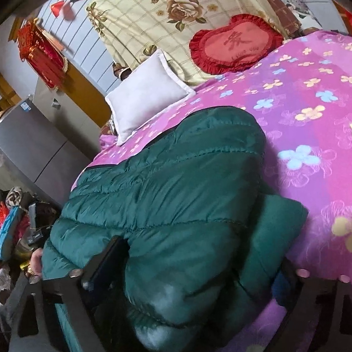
Between the white pillow at (147, 92) and the spot at (222, 145), the object deeper in the scene is the white pillow at (147, 92).
In this image, the depth of the spot at (209, 72) is roughly 27.8 inches.
The distance from the spot at (187, 197) to the white pillow at (147, 92) is 28.4 inches.
Checking the spot at (63, 125) against the spot at (187, 197), the one with less depth is the spot at (187, 197).
